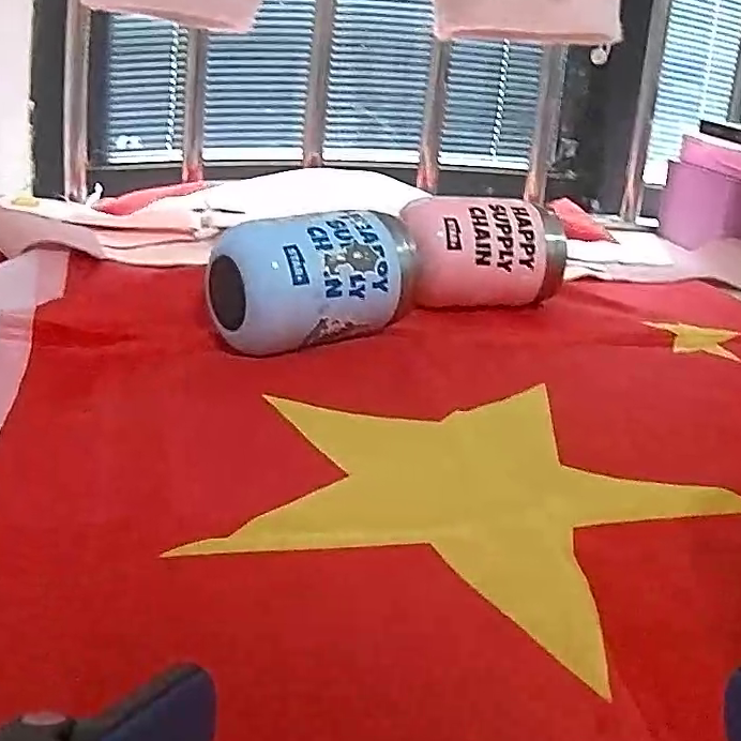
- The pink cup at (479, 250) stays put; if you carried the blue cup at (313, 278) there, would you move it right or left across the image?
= right
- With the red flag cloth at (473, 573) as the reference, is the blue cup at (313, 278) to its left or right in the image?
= left
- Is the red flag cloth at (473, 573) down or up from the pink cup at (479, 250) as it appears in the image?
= down
